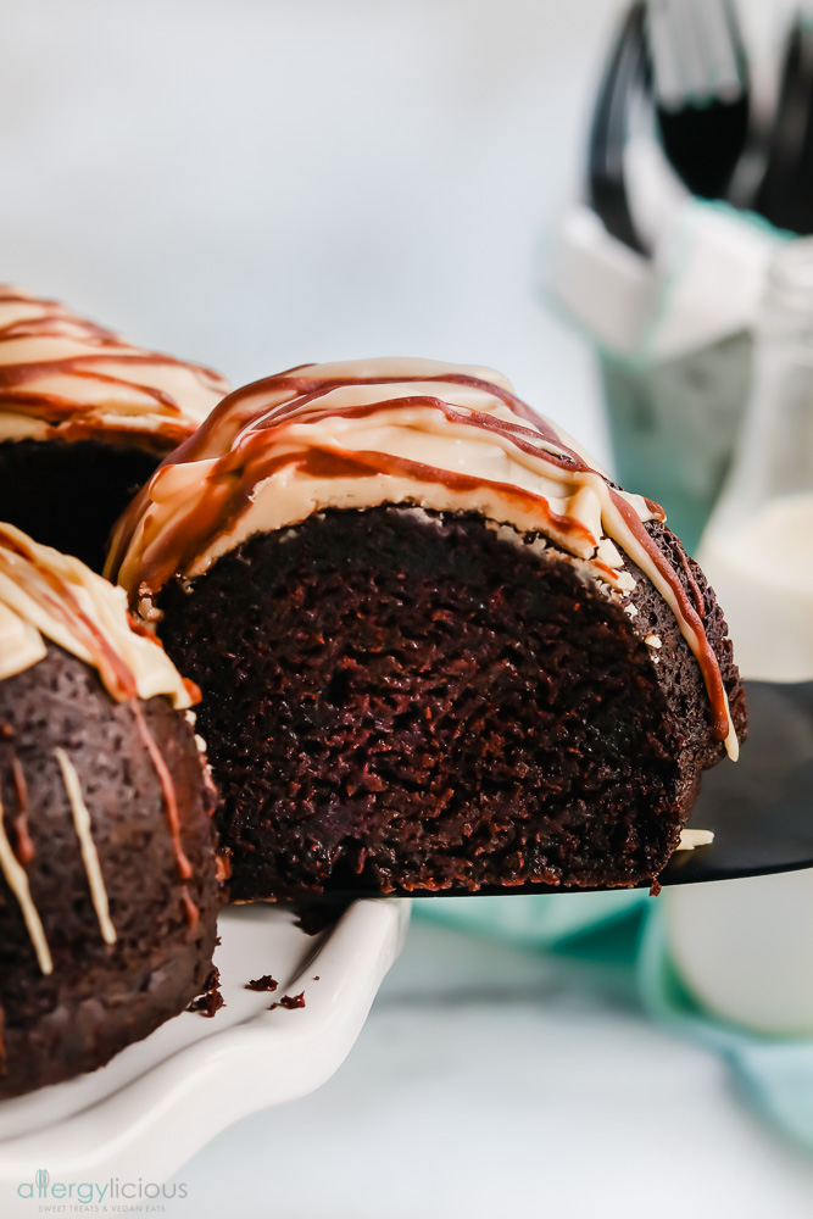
Prompt: I'm wondering how far the chocolate bundt cake at pixel (426, 638) is from the spot at (50, 457). (in millimetres) No need to be exact.
Response: 77

Prompt: I'm wondering how far the spot at (38, 870) is from the spot at (460, 756). (in millimetres) No need to be exact.
Response: 77

Prompt: Hey, which is nearer the camera, the spot at (460, 756) or the spot at (750, 901)?
Response: spot at (460, 756)

Prompt: Which is further off, the spot at (50, 457) or the spot at (38, 870)?
Response: spot at (50, 457)

Prompt: Range to the chocolate bundt cake at pixel (426, 638), in millimetres? No need to be exact.
Response: 299

